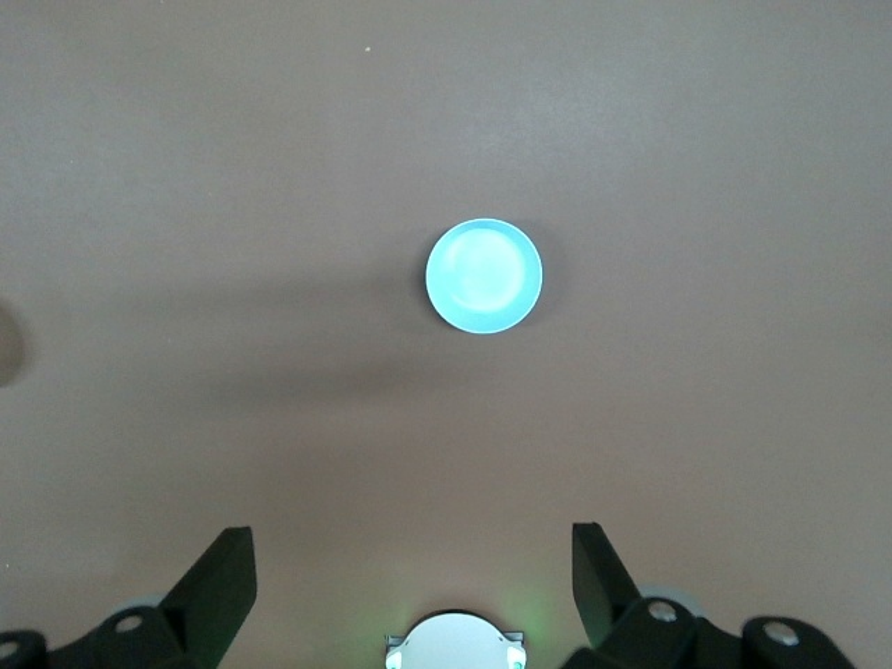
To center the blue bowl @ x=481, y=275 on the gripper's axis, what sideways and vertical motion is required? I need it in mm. Right 50 mm, up 77 mm.
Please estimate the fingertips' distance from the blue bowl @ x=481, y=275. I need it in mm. Roughly 450 mm.
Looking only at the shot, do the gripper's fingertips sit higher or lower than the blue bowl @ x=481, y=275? Lower.
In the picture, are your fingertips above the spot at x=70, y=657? Yes.
